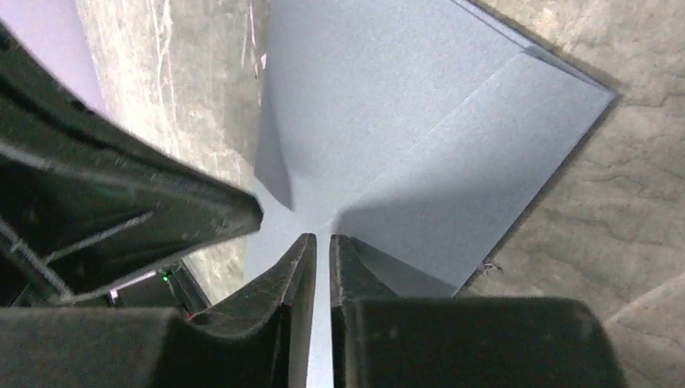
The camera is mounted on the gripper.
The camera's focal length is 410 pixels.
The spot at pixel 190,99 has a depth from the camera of 25.6 cm.
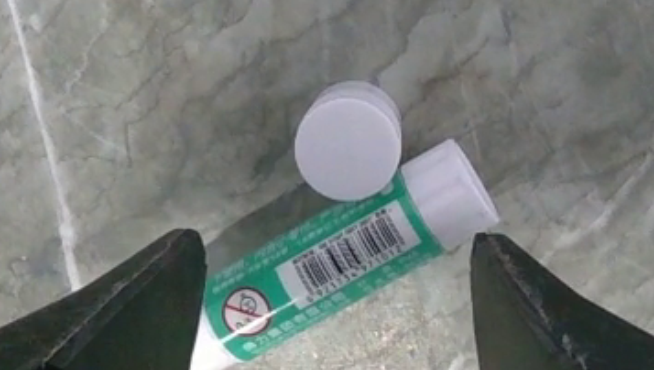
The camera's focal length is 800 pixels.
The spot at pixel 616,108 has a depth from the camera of 16.0 cm.
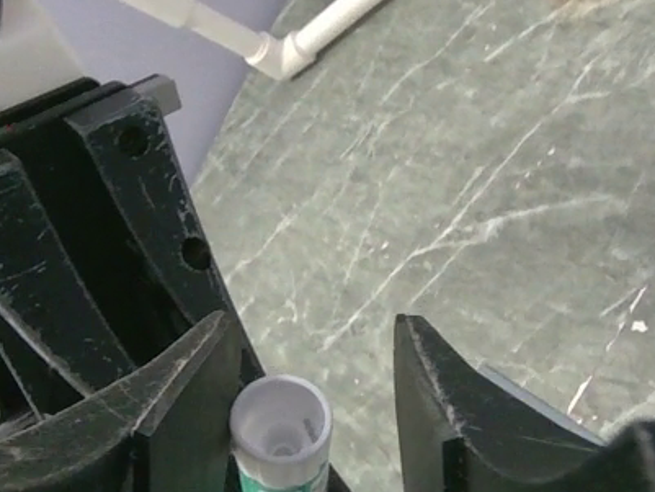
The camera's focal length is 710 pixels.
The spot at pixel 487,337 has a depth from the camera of 44.5 cm.
